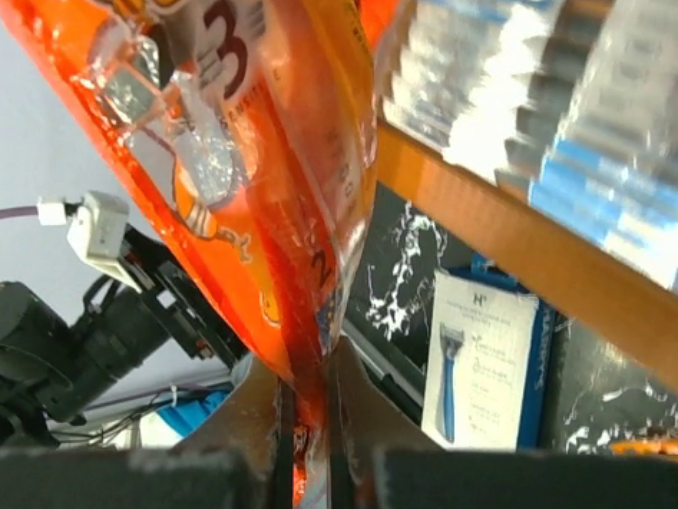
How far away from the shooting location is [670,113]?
24.4 cm

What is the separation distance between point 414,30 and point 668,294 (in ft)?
0.878

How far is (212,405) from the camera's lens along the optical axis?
0.287 ft

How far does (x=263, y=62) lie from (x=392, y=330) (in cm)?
59.3

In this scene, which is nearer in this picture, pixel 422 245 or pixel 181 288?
pixel 181 288

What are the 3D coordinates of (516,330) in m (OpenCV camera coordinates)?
(0.151, 0.065, 0.482)

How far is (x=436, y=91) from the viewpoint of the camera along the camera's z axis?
34.9cm

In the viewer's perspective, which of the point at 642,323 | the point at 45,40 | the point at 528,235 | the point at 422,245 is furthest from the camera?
the point at 422,245

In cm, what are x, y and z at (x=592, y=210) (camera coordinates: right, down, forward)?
(12.0, -2.1, 26.9)

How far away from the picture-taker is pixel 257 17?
0.079m

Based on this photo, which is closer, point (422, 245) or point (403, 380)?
point (403, 380)

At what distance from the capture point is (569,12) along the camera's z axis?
0.283 meters

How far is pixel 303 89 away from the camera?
0.088m

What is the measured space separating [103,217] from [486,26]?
0.278 metres

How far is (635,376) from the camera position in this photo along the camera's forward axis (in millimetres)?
441

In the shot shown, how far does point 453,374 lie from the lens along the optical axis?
539mm

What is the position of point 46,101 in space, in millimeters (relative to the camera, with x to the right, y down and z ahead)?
(-327, -172, 613)

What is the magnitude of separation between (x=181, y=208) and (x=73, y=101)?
0.065ft

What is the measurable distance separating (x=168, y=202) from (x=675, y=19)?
25.2 centimetres

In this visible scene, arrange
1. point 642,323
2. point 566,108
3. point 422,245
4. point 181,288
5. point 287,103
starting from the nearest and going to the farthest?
point 287,103 < point 642,323 < point 566,108 < point 181,288 < point 422,245

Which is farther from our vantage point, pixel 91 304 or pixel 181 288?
pixel 91 304

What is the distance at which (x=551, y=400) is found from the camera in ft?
1.648

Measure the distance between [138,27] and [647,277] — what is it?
13.5 centimetres
